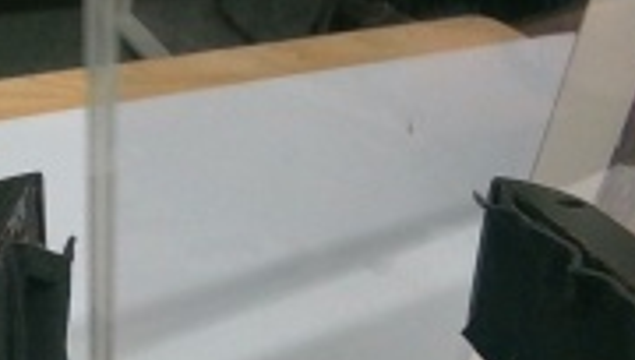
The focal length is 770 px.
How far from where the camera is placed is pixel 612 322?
8.0 cm

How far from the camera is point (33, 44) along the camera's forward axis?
5.784 feet

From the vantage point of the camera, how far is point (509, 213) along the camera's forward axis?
10.0cm

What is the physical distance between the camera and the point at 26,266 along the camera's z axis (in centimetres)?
8.5

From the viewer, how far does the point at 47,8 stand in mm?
1931

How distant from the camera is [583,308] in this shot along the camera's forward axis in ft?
0.278

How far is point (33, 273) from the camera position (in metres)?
0.086

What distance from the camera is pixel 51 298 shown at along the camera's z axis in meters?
0.088

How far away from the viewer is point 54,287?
8.8cm
